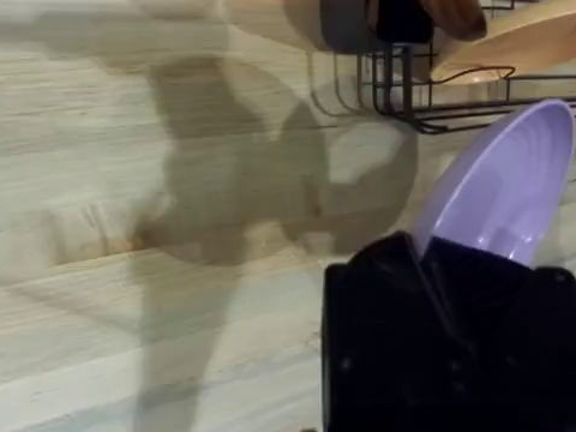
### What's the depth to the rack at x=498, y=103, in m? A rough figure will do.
Approximately 0.52 m

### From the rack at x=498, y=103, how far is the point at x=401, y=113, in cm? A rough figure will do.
Approximately 14 cm

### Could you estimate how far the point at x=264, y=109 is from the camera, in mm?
Approximately 413 mm

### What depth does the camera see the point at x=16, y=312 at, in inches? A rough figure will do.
Approximately 14 in

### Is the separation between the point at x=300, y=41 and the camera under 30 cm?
Nope

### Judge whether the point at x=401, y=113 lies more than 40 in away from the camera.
Nope

